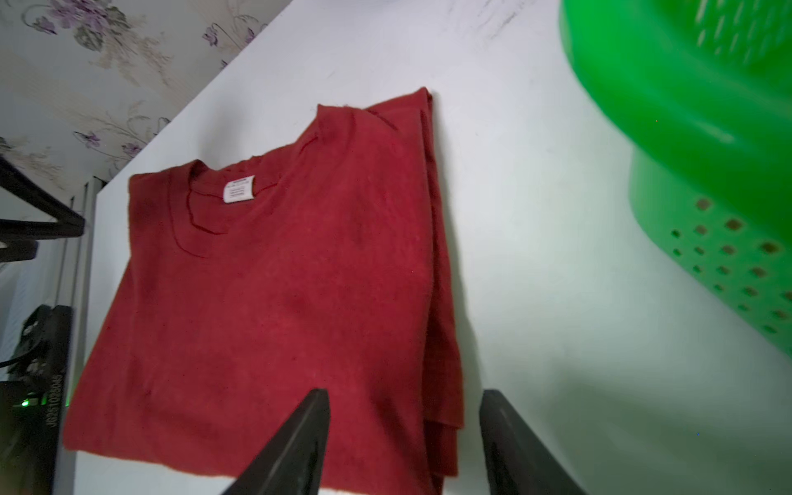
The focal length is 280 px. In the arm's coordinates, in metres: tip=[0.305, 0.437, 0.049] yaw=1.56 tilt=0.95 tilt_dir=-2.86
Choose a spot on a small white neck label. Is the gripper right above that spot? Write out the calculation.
Small white neck label: at (237, 191)
Going straight down, the gripper lands at: (420, 401)
Offset right in the picture ≈ -0.152 m
Offset up in the picture ≈ 0.136 m
Picture right, in the arm's axes = (cos(yaw), sin(yaw)) = (cos(1.56), sin(1.56)) = (0.011, 1.000)
Picture up, in the arm's axes = (-sin(yaw), cos(yaw)) = (-1.000, 0.011)
Move = offset right × picture right + offset up × picture up = -0.152 × (0.011, 1.000) + 0.136 × (-1.000, 0.011) = (-0.138, -0.151) m
Target = tip + move = (0.305, 0.437) + (-0.138, -0.151) = (0.167, 0.286) m
Length of the move = √((-0.138)² + (-0.151)²) = 0.205 m
Lined up (within 0.02 m)? 0.205 ≥ 0.02, so no
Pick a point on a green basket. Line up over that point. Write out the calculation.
Green basket: at (683, 69)
Going straight down, the gripper lands at: (420, 401)
Offset right in the picture ≈ 0.075 m
Offset up in the picture ≈ 0.056 m
Picture right, in the arm's axes = (cos(yaw), sin(yaw)) = (cos(1.56), sin(1.56)) = (0.011, 1.000)
Picture up, in the arm's axes = (-sin(yaw), cos(yaw)) = (-1.000, 0.011)
Move = offset right × picture right + offset up × picture up = 0.075 × (0.011, 1.000) + 0.056 × (-1.000, 0.011) = (-0.055, 0.076) m
Target = tip + move = (0.305, 0.437) + (-0.055, 0.076) = (0.250, 0.513) m
Length of the move = √((-0.055)² + 0.076²) = 0.094 m
Lined up before moving (within 0.02 m)? 0.094 ≥ 0.02, so no
